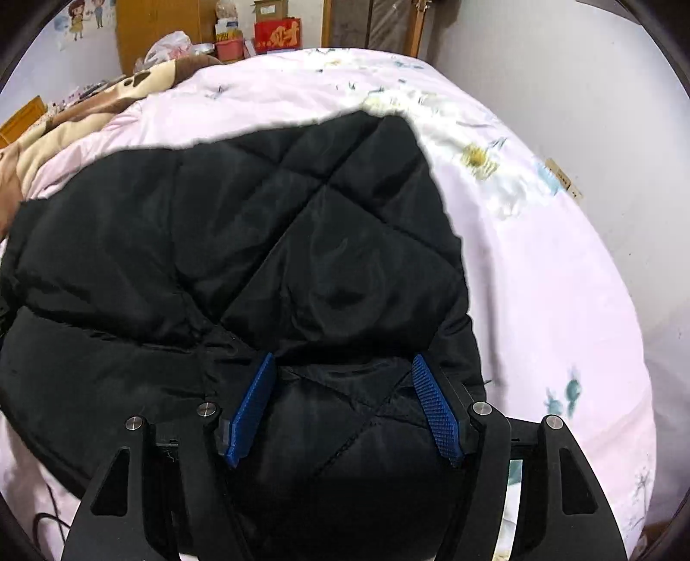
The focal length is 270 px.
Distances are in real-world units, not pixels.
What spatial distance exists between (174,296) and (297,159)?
93 mm

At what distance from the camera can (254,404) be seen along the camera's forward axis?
8.0cm

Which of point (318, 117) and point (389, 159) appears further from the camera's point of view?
point (318, 117)

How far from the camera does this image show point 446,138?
270 mm

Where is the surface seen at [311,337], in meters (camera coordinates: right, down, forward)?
(-0.014, 0.020, 0.110)

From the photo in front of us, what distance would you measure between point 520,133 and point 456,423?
4.898 feet

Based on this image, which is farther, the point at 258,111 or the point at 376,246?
the point at 258,111

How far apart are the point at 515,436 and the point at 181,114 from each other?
0.655 metres

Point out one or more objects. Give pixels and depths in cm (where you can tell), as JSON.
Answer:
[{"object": "red box", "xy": [278, 34]}, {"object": "black quilted puffer jacket", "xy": [268, 241], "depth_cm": 11.5}, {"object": "pale pink floral bedspread", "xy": [538, 268], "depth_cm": 18.2}]

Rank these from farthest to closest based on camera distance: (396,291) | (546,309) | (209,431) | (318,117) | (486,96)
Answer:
1. (486,96)
2. (318,117)
3. (546,309)
4. (396,291)
5. (209,431)

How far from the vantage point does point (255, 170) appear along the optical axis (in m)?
0.117

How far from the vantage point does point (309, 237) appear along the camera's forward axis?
0.115 m

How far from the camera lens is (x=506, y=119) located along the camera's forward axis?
1.020 metres

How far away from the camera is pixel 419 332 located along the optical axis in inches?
4.51

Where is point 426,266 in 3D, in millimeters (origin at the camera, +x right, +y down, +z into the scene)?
(38, -11, 116)

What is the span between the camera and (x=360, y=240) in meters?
0.116

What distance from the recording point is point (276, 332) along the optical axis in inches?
4.50

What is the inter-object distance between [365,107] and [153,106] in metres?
0.534
